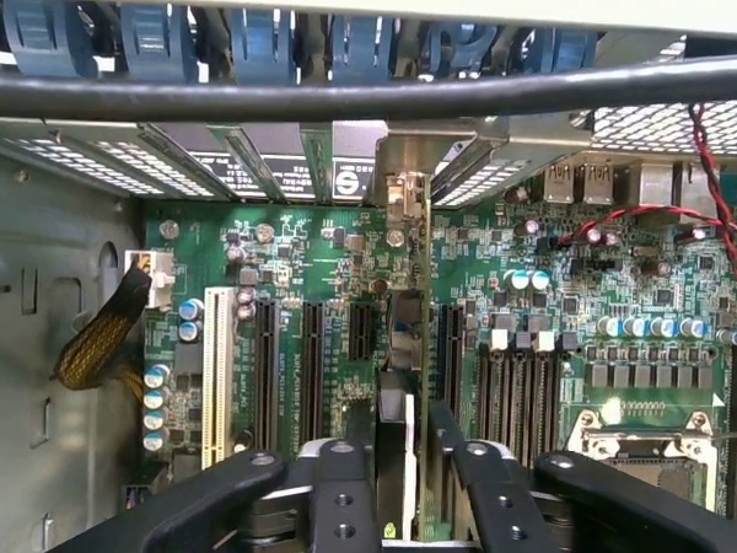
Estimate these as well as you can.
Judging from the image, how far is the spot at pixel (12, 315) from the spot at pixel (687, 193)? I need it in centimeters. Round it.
25 cm
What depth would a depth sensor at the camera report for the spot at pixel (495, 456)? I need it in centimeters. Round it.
11 cm
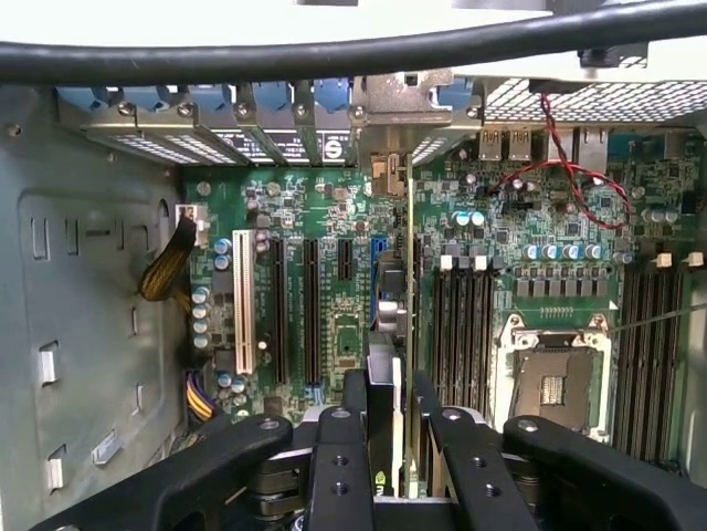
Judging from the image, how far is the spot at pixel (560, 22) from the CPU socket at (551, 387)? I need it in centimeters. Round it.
25 cm
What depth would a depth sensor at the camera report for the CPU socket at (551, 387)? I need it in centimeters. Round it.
28 cm
